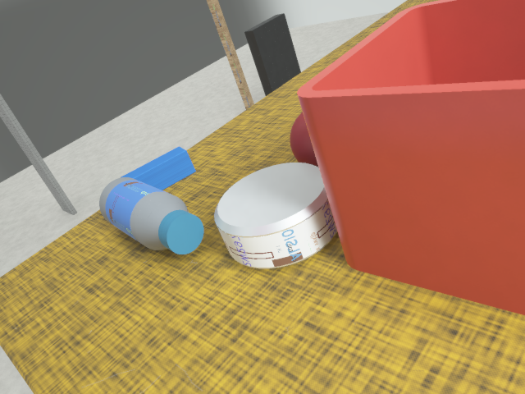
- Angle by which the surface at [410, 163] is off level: 90°
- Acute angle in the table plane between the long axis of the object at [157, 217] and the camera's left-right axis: 48°
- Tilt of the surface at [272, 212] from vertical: 90°
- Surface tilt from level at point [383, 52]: 90°
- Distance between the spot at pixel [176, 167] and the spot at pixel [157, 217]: 13.7 centimeters
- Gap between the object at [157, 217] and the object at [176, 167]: 2.8 centimeters
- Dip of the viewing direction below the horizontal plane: 29°
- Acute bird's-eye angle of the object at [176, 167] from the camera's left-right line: 31°
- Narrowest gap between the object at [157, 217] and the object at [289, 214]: 1.4 centimeters
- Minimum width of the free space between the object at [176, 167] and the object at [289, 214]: 13.1 centimeters
